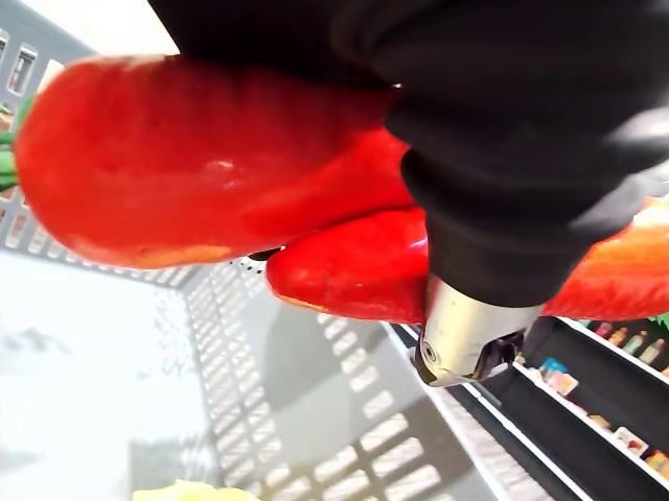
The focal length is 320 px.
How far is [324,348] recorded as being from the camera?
0.218m

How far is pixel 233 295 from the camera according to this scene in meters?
0.293

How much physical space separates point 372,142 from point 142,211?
5.0 cm

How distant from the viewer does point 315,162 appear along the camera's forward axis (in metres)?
0.068

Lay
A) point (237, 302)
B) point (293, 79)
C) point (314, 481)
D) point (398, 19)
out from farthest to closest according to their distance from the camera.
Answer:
point (237, 302) → point (314, 481) → point (293, 79) → point (398, 19)

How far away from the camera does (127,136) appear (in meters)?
0.058

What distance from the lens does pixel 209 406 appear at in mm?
268

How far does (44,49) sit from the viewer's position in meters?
0.187

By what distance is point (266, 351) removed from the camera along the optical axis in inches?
9.87

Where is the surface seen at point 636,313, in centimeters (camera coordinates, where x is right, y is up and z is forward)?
(9.5, -1.7, 10.2)

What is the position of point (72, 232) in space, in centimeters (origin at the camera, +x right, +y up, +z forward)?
(-5.4, 0.6, 6.3)

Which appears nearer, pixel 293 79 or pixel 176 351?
pixel 293 79

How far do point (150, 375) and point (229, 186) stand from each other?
0.260 m

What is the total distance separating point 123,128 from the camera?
2.27 inches

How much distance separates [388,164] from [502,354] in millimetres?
57

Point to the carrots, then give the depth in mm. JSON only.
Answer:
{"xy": [210, 157], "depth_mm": 61}

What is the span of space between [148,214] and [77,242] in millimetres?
16

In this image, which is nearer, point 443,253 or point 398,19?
point 398,19
